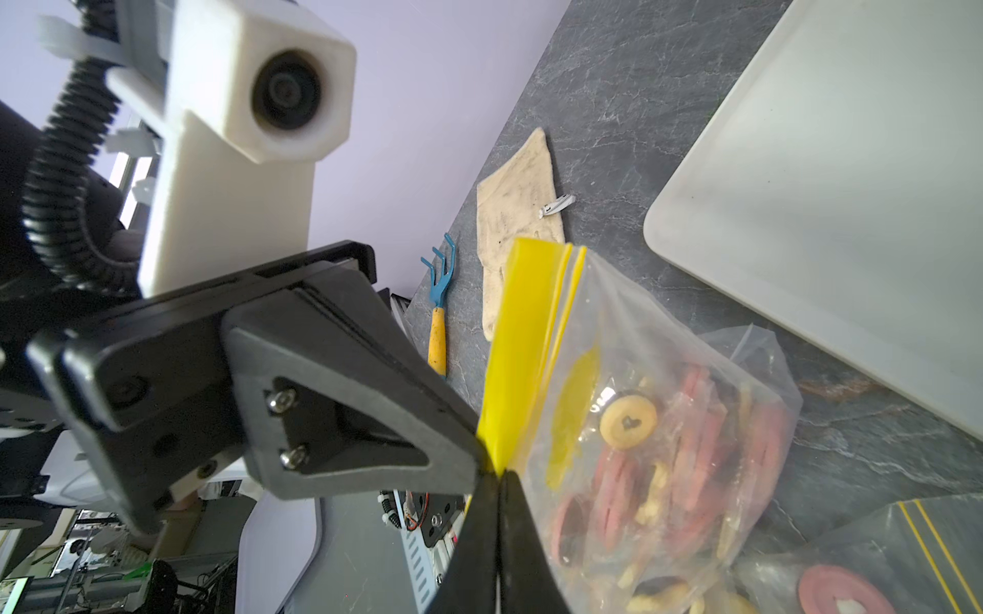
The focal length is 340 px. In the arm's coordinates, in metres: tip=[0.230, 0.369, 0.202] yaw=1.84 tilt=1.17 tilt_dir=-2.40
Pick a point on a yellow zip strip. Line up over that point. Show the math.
Yellow zip strip: pixel (899, 502)
Going straight down, the gripper lands at: (547, 495)
Error right in the picture ≈ 0.072 m
Error up in the picture ≈ -0.001 m
Picture right, in the arm's axes = (cos(yaw), sin(yaw)) = (cos(1.84), sin(1.84)) = (-0.266, 0.964)
Picture up, in the arm's axes = (-sin(yaw), cos(yaw)) = (-0.964, -0.266)
Move = error right × picture right + error up × picture up = 0.072 × (-0.266, 0.964) + (-0.001) × (-0.964, -0.266) = (-0.018, 0.070) m
Goal = tip + move = (0.230, 0.369) + (-0.018, 0.070) = (0.212, 0.439) m
Distance to move = √((-0.018)² + 0.070²) = 0.072 m
Lined up before the move (within 0.02 m)? 0.072 ≥ 0.02, so no
